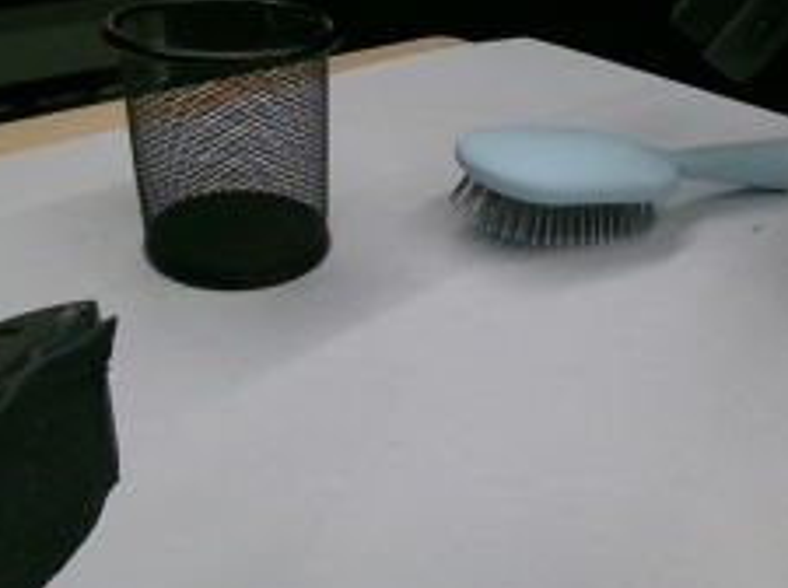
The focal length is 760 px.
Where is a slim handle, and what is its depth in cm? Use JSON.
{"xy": [768, 162], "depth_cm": 43.4}
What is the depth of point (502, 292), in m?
0.338
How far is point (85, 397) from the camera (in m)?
0.083
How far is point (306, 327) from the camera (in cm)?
30.3
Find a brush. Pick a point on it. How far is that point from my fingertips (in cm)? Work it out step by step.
Where the fingertips would meet: at (497, 342), depth: about 11.2 cm
Brush: at (562, 187), depth: about 34.9 cm
Forward = object depth - fingertip depth = 34.9 - 11.2 = 23.7 cm
Right of the fingertips: about 5.1 cm
Down from the fingertips: about -6.7 cm
Total distance = sqrt(forward^2 + right^2 + down^2) = sqrt(23.7^2 + 5.1^2 + (-6.7)^2) = 25.2 cm
